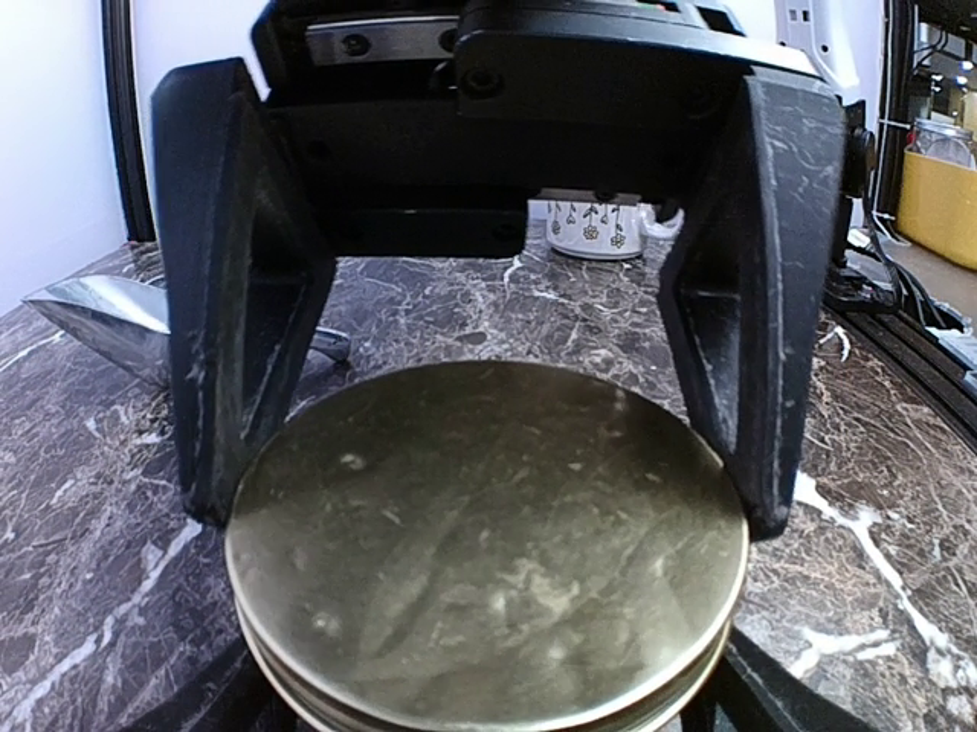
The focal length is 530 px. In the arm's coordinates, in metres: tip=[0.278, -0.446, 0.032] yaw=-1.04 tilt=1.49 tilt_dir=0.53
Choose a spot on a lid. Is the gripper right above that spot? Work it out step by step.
Lid: at (473, 545)
Spot straight below the gripper: (487, 646)
Error right in the picture: about -0.001 m
Error up in the picture: about -0.006 m, after correcting for the viewing angle (in raw pixels, the point is above the landing spot)
Picture right, in the arm's axes = (cos(yaw), sin(yaw)) = (cos(-1.04), sin(-1.04)) = (0.506, -0.862)
Picture up, in the arm's axes = (-sin(yaw), cos(yaw)) = (0.862, 0.506)
Move = error right * picture right + error up * picture up = -0.001 * (0.506, -0.862) + (-0.006) * (0.862, 0.506) = (-0.006, -0.002) m
Goal = tip + move = (0.278, -0.446) + (-0.006, -0.002) = (0.272, -0.448) m
Length of the move = sqrt((-0.006)^2 + (-0.002)^2) = 0.006 m
Lined up (within 0.02 m)? 0.006 < 0.02, so yes
